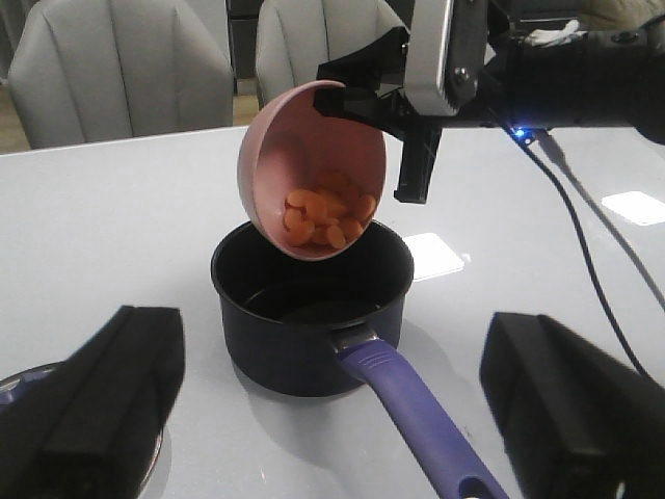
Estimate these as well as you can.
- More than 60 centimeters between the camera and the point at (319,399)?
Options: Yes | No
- No
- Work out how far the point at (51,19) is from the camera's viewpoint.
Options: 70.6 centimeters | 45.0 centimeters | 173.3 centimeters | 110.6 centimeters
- 110.6 centimeters
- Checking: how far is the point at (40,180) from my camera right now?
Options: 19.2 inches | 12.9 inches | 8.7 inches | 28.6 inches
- 28.6 inches
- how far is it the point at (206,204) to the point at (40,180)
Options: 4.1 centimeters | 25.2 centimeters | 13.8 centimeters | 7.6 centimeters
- 25.2 centimeters
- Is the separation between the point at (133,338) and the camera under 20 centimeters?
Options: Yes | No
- Yes
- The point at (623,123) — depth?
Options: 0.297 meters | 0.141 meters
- 0.297 meters
